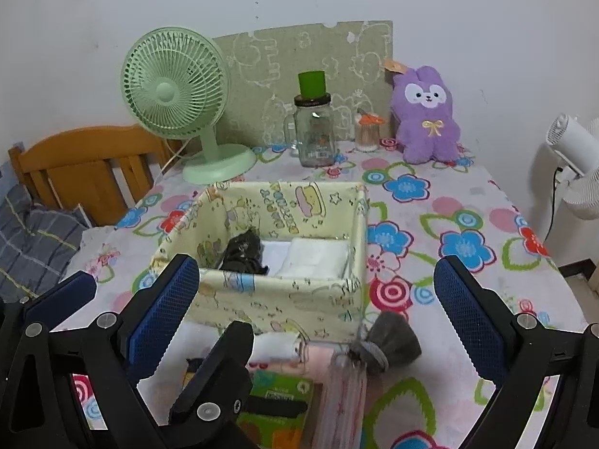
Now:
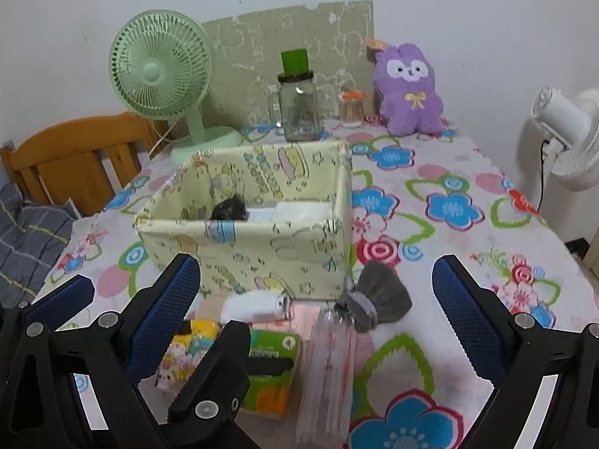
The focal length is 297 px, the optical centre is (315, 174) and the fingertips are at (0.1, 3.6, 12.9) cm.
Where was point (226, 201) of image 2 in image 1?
[241, 235]
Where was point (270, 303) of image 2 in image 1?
[286, 349]
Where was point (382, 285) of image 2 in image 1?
[393, 336]
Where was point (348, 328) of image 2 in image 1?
[359, 375]
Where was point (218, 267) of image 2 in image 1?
[235, 310]
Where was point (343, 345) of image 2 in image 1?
[355, 391]
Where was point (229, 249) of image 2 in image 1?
[247, 298]
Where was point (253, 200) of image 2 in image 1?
[268, 233]
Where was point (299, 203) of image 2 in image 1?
[315, 240]
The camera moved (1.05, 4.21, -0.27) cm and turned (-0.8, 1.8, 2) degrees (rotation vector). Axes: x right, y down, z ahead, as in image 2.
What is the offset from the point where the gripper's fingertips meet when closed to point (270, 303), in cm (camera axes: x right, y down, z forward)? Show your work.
Same point in image 1: (286, 349)
Lens distortion: too large to triangulate
Estimated depth ≈ 23.0 cm
Right of the camera ≈ -3.8 cm
Down from the camera ≈ 10.8 cm
Offset = (right, down, depth) − fingertips = (-3.8, 10.8, 23.0) − (0.1, 3.6, 12.9) = (-3.9, 7.2, 10.1) cm
Between the fingers? no
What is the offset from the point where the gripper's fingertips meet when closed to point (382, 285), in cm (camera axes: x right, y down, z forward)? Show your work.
Same point in image 1: (393, 336)
Lens distortion: too large to triangulate
Estimated depth ≈ 23.1 cm
Right of the camera ≈ 5.5 cm
Down from the camera ≈ 9.2 cm
Offset = (right, down, depth) − fingertips = (5.5, 9.2, 23.1) − (0.1, 3.6, 12.9) = (5.4, 5.6, 10.2) cm
Between the fingers? no
